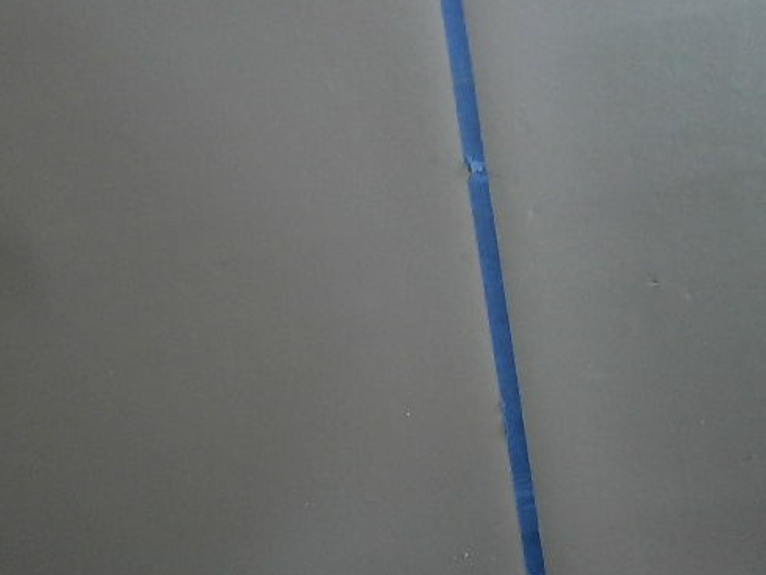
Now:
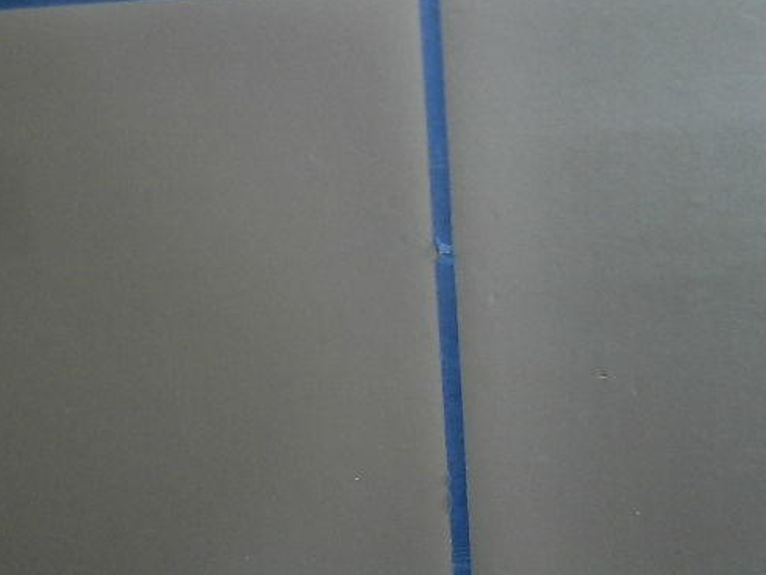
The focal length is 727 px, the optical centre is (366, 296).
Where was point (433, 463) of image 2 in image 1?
[486, 389]
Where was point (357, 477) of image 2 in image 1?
[408, 410]
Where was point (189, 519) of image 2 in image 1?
[244, 468]
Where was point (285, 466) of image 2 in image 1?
[334, 406]
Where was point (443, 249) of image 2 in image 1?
[475, 167]
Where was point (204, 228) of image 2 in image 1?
[228, 171]
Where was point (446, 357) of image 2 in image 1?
[488, 278]
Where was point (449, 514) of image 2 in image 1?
[507, 441]
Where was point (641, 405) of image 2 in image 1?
[697, 309]
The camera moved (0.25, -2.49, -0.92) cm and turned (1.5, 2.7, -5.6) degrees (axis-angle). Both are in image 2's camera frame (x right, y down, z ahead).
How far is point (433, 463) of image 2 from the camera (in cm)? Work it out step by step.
Same point in image 1: (486, 389)
Lens distortion: small
Corrected for the turn = (486, 389) rotated by (-1.5, -2.7, 5.6) degrees = (441, 417)
Shift in y = 417 - 463 = -46 px
Pixels from centre = 417 - 296 = 121 px
Depth = (focal length * move down - pixels from centre * move ahead) / shift = (727 * (-2.49) - 121 * (-0.92)) / (-46) = (-1810.23 - (-111.32)) / (-46) = -1698.91 / (-46) = 36.9 cm
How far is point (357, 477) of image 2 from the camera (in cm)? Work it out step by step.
Same point in image 1: (408, 410)
Lens distortion: small
Corrected for the turn = (408, 410) rotated by (-1.5, -2.7, 5.6) degrees = (362, 431)
Shift in y = 431 - 477 = -46 px
Pixels from centre = 431 - 296 = 135 px
Depth = (focal length * move down - pixels from centre * move ahead) / shift = (727 * (-2.49) - 135 * (-0.92)) / (-46) = (-1810.23 - (-124.2)) / (-46) = -1686.03 / (-46) = 36.7 cm
